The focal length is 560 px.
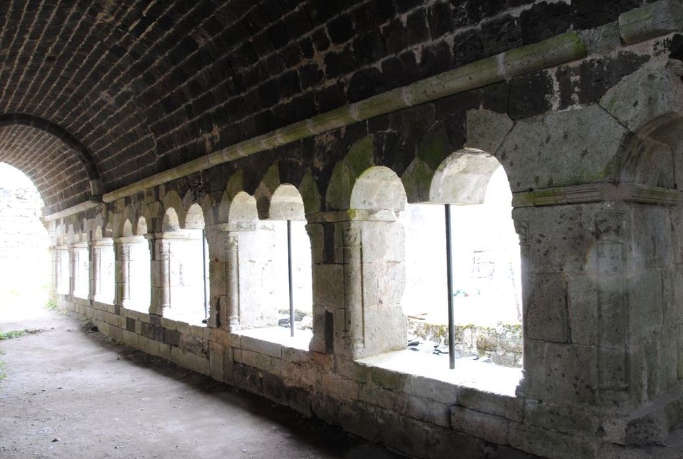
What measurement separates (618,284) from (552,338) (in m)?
0.44

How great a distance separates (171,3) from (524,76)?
353 centimetres

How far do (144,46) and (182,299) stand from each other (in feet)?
11.6

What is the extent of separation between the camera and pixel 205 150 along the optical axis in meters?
6.55

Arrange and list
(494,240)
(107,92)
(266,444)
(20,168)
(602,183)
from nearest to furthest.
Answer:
1. (602,183)
2. (266,444)
3. (107,92)
4. (494,240)
5. (20,168)

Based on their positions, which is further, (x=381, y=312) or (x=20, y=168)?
(x=20, y=168)

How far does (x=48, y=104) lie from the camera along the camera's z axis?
9.32 m

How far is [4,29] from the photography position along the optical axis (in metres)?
6.07

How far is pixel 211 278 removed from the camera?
21.2 ft

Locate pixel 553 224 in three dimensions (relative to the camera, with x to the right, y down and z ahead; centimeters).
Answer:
(111, -3, 295)

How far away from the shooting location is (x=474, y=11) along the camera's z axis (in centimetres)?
332

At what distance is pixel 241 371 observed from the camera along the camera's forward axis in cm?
579

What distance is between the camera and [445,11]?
3.49m

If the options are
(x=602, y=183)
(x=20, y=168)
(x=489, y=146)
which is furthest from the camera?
(x=20, y=168)

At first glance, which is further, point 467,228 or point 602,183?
point 467,228

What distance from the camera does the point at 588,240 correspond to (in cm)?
281

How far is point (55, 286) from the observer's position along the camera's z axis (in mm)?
15391

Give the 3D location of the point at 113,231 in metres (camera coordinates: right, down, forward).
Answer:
(-4.01, 0.03, 9.91)

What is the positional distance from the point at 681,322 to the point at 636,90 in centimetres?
139

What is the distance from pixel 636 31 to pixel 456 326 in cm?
412

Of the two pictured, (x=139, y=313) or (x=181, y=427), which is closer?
(x=181, y=427)

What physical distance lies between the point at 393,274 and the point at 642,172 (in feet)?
6.85

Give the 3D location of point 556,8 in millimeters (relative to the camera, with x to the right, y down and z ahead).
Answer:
(1119, -1148, 2932)
